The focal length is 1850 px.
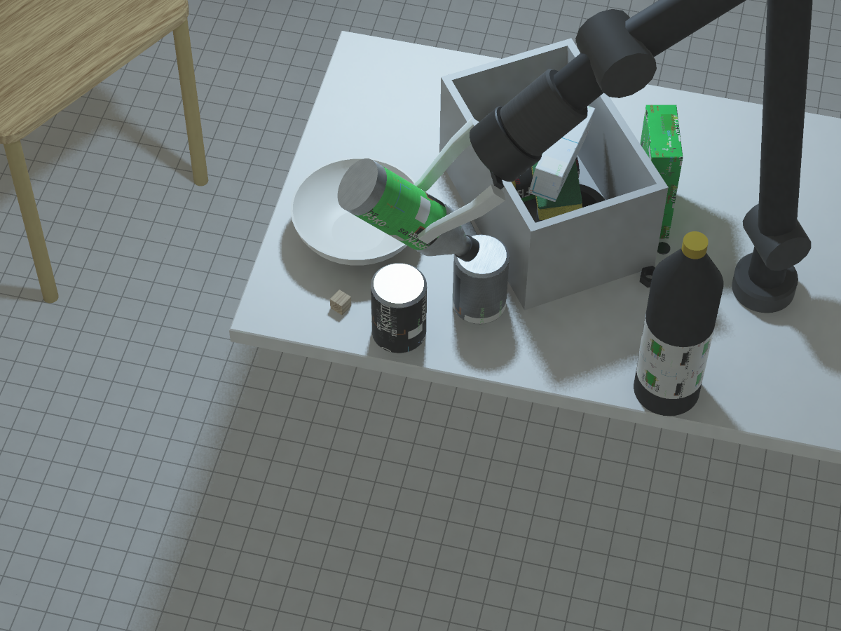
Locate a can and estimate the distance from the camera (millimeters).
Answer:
(481, 282), 2450 millimeters

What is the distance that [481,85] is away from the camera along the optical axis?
2605 millimetres

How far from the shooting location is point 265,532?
3096 millimetres

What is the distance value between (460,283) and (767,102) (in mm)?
486

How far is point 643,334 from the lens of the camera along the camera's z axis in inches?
93.26

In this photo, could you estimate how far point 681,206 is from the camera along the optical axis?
8.720 ft

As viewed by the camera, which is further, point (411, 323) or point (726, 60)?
point (726, 60)

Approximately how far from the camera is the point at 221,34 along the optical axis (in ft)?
12.452

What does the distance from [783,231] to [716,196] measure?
0.256 metres

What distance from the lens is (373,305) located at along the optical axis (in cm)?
244.5

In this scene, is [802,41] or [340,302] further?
[340,302]

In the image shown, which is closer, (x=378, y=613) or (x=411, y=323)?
(x=411, y=323)

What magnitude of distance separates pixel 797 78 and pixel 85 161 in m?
1.780

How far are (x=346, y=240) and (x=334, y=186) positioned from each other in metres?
0.088

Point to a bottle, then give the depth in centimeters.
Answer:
[401, 209], 212.1 centimeters

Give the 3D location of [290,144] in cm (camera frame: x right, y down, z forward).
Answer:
(-25.4, -33.3, 361.6)

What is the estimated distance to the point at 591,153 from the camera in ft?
8.708

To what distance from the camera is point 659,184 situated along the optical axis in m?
2.458

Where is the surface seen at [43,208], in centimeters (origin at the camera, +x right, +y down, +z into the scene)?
(-71.4, -20.3, 351.5)
